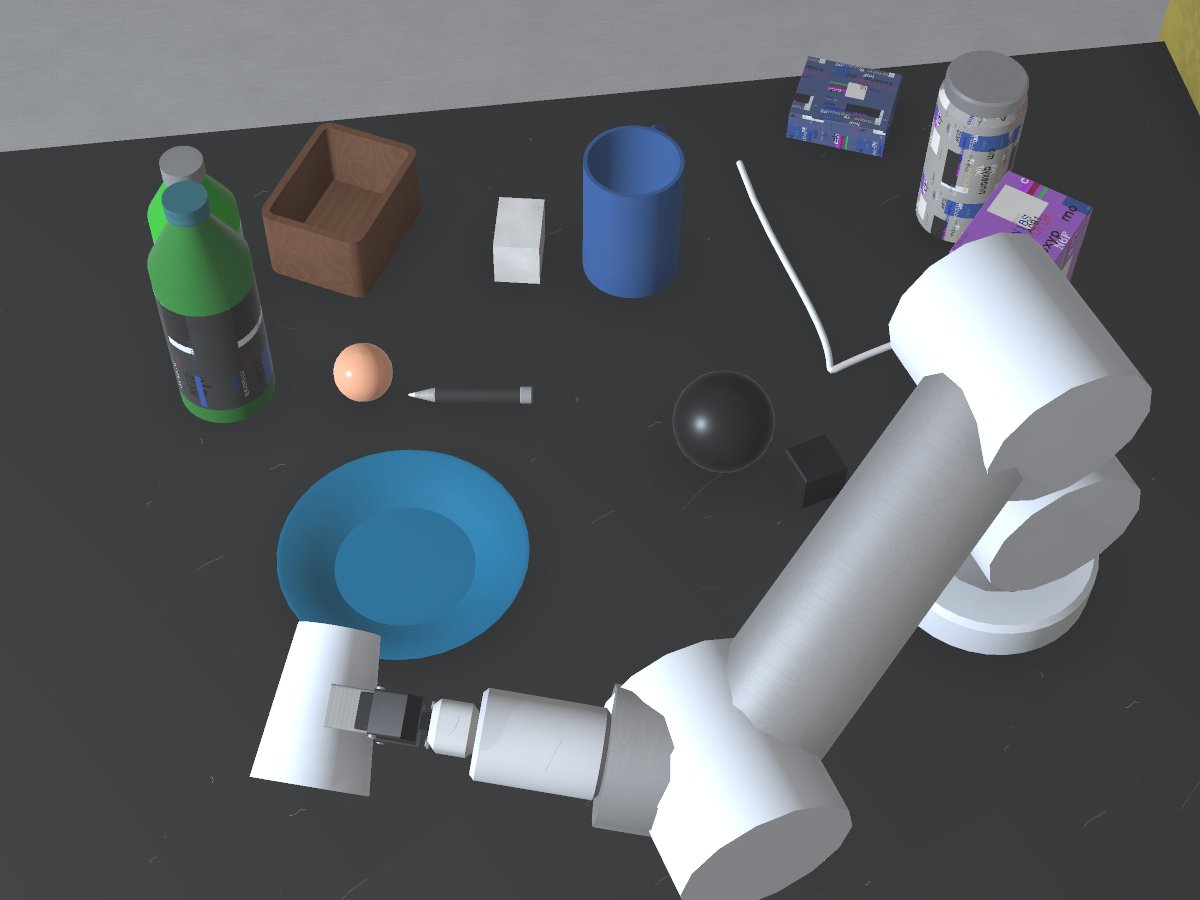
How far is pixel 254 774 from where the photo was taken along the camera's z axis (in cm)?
109.2

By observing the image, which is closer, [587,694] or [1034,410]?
[1034,410]

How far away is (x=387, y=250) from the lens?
1.49m

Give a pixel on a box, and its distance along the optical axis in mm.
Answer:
(844, 106), 1566 mm

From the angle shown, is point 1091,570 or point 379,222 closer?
point 1091,570

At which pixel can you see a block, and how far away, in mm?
[519, 240], 1458 mm

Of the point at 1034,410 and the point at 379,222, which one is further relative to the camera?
the point at 379,222

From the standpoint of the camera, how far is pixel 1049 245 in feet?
4.21

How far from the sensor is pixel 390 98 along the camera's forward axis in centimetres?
262.9

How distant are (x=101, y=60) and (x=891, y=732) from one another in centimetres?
181.4

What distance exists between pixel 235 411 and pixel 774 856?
1.760ft

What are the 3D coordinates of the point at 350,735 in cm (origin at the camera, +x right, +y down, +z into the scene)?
(-14.1, 16.1, 109.1)

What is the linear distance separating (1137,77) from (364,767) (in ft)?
3.07

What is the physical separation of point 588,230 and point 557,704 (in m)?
0.46

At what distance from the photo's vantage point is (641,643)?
4.244ft

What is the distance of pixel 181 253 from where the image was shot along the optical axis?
127.9 cm

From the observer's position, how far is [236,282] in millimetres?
1300

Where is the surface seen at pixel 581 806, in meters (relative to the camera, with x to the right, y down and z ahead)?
(-0.012, 0.225, 1.222)

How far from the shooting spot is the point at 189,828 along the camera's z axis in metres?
1.21
